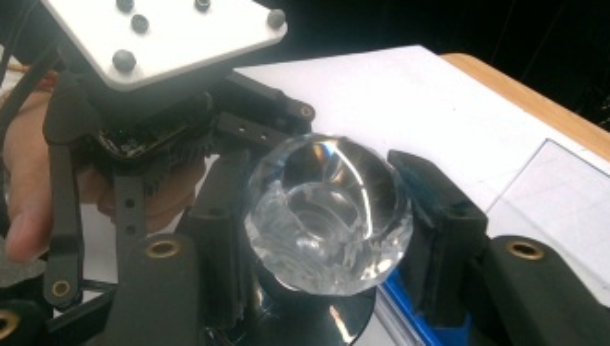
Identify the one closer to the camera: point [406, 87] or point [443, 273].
Looks like point [443, 273].
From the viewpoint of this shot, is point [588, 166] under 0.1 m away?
No
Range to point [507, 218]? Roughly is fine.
Roughly 0.33 m.
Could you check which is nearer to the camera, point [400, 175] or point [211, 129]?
Point [400, 175] is nearer.
